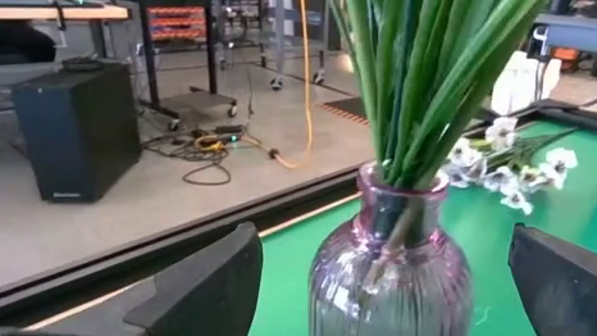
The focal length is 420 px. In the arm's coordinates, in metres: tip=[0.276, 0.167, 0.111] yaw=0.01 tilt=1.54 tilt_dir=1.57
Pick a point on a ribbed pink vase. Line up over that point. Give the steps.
Ribbed pink vase: at (390, 277)
Where the gripper would land: (390, 242)
Gap right in the picture: about 0.002 m
Gap up in the picture: about 0.011 m, after correcting for the viewing angle (in raw pixels, the point is below the landing spot)
Picture right, in the arm's axes = (cos(yaw), sin(yaw)) = (cos(0.01), sin(0.01)) = (1.000, 0.010)
Picture up, in the arm's axes = (-sin(yaw), cos(yaw)) = (-0.010, 1.000)
Move = gap right * picture right + gap up * picture up = 0.002 * (1.000, 0.010) + 0.011 * (-0.010, 1.000) = (0.002, 0.011) m
New position = tip + move = (0.276, 0.167) + (0.002, 0.011) = (0.278, 0.178) m
Distance to move = sqrt(0.002^2 + 0.011^2) = 0.011 m
Already lined up (within 0.02 m)? 0.011 < 0.02, so yes
